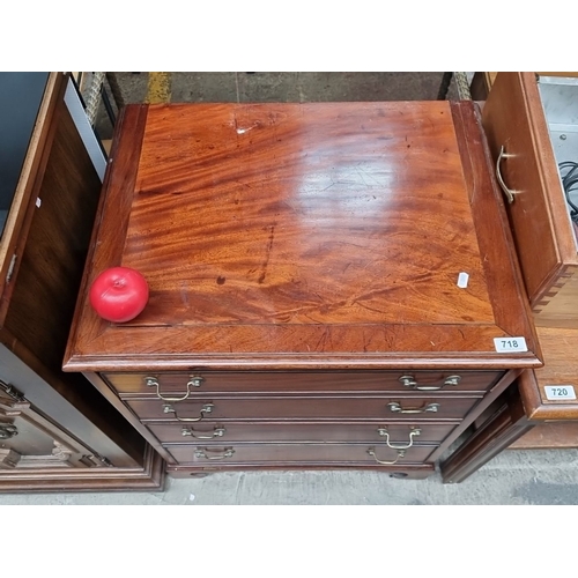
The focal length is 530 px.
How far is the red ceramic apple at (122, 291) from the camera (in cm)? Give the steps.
Edge pixels: (88, 295), (149, 295)
True size ≈ 9.2 cm
Size in the image = 149 − 88 = 61 px
Depth = focal length × true size / size in the image = 530 × 9.2 / 61 = 79.9 cm
